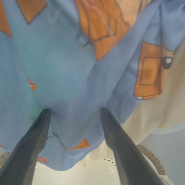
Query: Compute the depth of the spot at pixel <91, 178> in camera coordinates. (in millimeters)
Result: about 297mm
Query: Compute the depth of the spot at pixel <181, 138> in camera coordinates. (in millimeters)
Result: about 393mm
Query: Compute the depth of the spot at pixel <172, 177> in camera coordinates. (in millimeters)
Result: about 332mm
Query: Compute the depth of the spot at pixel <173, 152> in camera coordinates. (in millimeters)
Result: about 367mm
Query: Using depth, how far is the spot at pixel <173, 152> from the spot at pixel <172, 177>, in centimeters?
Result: about 6.5cm
